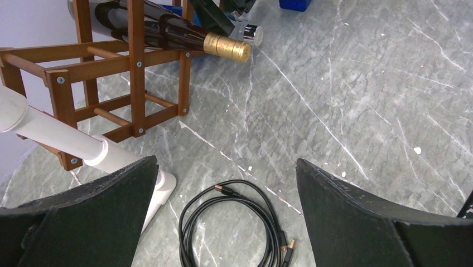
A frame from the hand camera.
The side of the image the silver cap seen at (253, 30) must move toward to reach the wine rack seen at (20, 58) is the left.
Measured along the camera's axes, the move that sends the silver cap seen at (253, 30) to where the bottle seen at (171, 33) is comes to 13 centimeters left, 2 centimeters down and 4 centimeters back.
